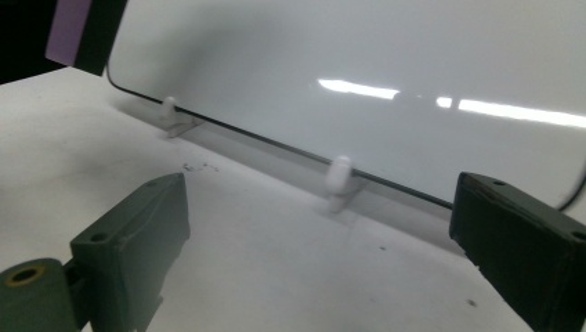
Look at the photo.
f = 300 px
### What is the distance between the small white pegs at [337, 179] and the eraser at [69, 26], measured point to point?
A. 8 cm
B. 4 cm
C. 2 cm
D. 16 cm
D.

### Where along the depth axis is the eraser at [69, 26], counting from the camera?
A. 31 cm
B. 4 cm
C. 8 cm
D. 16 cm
D.

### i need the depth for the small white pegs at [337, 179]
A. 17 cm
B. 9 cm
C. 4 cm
A.

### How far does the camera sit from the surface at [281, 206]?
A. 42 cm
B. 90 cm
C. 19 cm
C.

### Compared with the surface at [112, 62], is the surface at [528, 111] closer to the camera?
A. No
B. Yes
B.

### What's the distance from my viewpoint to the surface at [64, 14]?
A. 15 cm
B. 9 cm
A.

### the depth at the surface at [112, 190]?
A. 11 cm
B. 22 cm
B.

